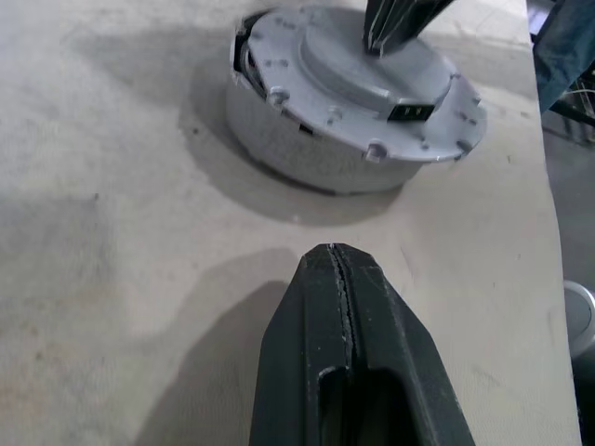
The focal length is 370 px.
[request] Is the spot at column 275, row 15 farther from the camera than the spot at column 166, row 233, or is it the other way around?
(A) the spot at column 166, row 233 (B) the spot at column 275, row 15
[reply] (B)
[request] Estimate the distance between the camera and the spot at column 204, row 431.
(A) 0.12m (B) 0.08m
[reply] (B)
[request] The spot at column 135, row 77 is how far from the camera?
(A) 0.51m (B) 0.27m (C) 0.14m (D) 0.95m
[reply] (C)
[request] For my depth test, please say which of the spot at column 413, row 149 and the spot at column 495, row 222 is the farther object.
(A) the spot at column 413, row 149 (B) the spot at column 495, row 222
[reply] (B)
[request] In three-dimensional space, how far apart are the spot at column 166, row 233 and the spot at column 275, row 15?
(A) 0.09m (B) 0.29m (C) 0.16m
[reply] (A)
[request] What's the z-distance of the spot at column 364, row 43 from the camera?
(A) 0.13m (B) 0.26m (C) 0.18m
[reply] (A)
[request] Not the pixel distance, the real one: how far is the spot at column 413, row 149 from the spot at column 495, row 222?
(A) 0.01m (B) 0.03m (C) 0.06m
[reply] (C)
